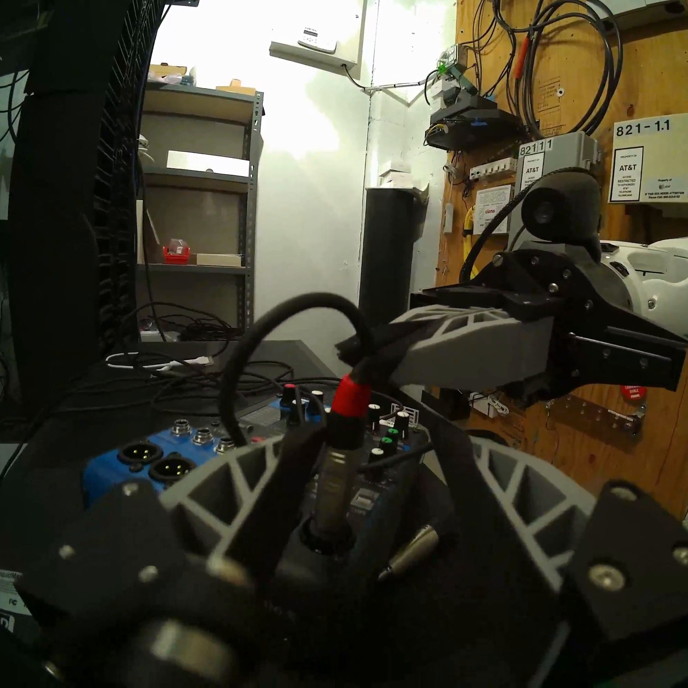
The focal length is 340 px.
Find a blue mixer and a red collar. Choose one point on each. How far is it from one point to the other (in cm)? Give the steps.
Blue mixer: pixel (140, 461), depth ≈ 15.5 cm
Red collar: pixel (349, 396), depth ≈ 11.9 cm
Offset across the image ≈ 11.8 cm
Depth offset = 15.5 − 11.9 = 3.6 cm
Straight-line distance = √(offset across the image² + depth offset²) = √(11.8² + 3.6²) = 12.3 cm
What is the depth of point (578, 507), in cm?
6.6
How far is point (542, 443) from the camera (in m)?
1.125
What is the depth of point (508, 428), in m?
1.257
